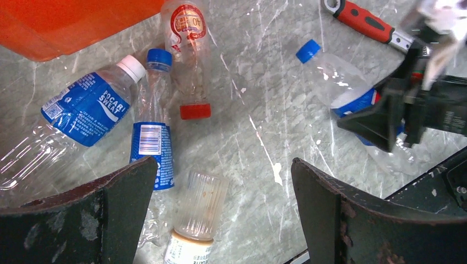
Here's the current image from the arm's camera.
> Would the blue-capped bottle at (151, 144) take up less of the picture if it were relocated to the red-handled wrench at (354, 16)'s position?
yes
> With x growing to the right, is centre_x minus the blue-capped bottle at (151, 144)'s x greater than zero?
yes
> If the blue-capped bottle at (151, 144) were spun around to face directly toward the red-handled wrench at (354, 16), which side of the picture would it be facing, left or right?
right
> If a hand at the photo's centre reaches for the red-handled wrench at (354, 16), does it go left or right?
right
